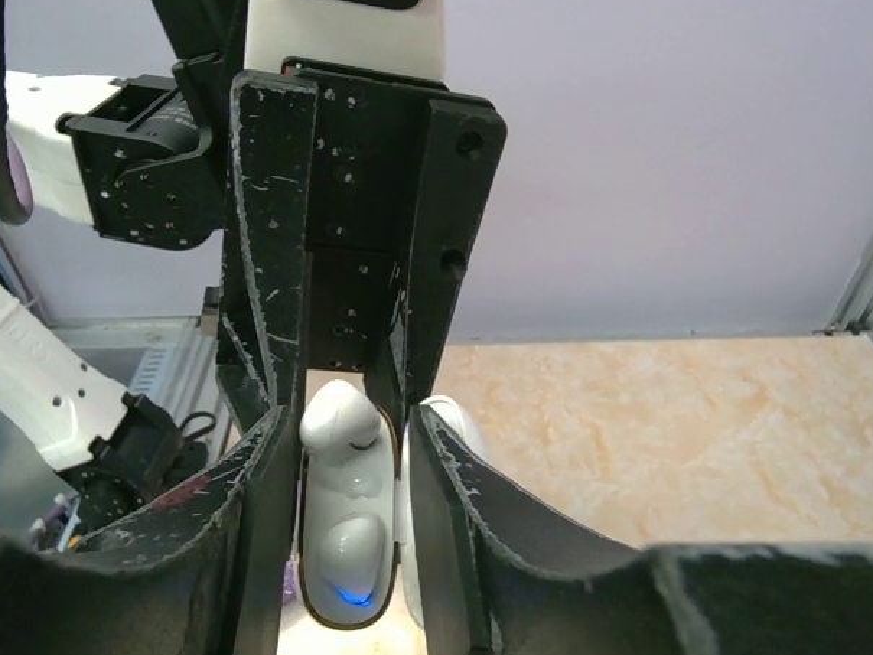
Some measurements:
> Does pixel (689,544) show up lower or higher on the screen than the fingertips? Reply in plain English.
Pixel (689,544) is lower in the picture.
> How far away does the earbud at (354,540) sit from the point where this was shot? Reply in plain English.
Approximately 13.5 centimetres.
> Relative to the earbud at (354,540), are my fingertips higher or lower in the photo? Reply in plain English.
In the photo, the fingertips appear higher than the earbud at (354,540).
